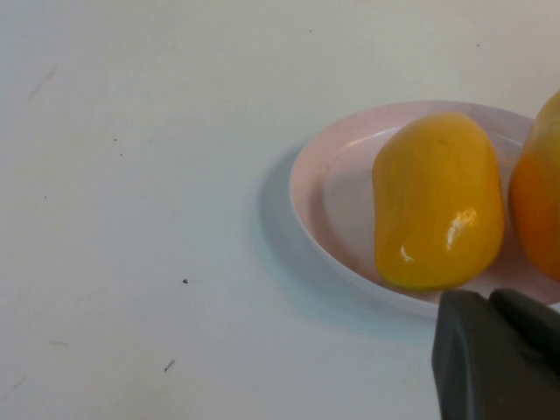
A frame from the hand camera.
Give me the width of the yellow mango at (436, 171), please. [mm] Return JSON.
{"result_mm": 61}
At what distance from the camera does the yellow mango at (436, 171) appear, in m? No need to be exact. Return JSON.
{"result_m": 0.26}
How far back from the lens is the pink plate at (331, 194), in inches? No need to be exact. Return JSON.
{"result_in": 13}
